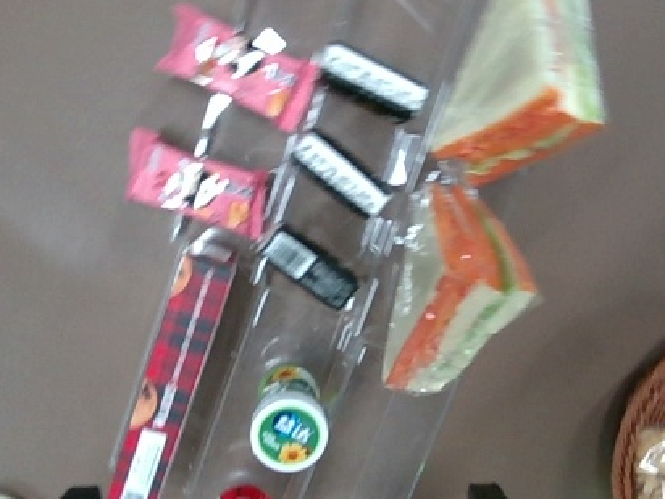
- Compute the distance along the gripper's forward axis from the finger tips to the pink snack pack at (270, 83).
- That'd be 0.363 meters.
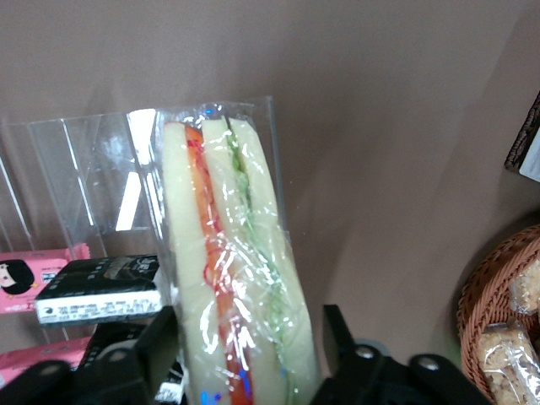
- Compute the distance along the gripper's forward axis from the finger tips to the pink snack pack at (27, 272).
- That'd be 0.109 meters.
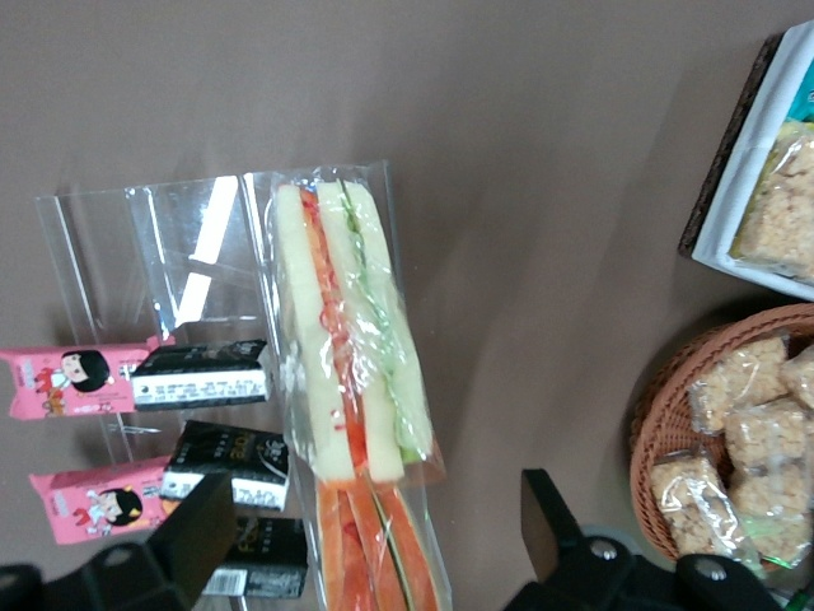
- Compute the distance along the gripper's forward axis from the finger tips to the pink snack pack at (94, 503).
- That'd be 0.196 meters.
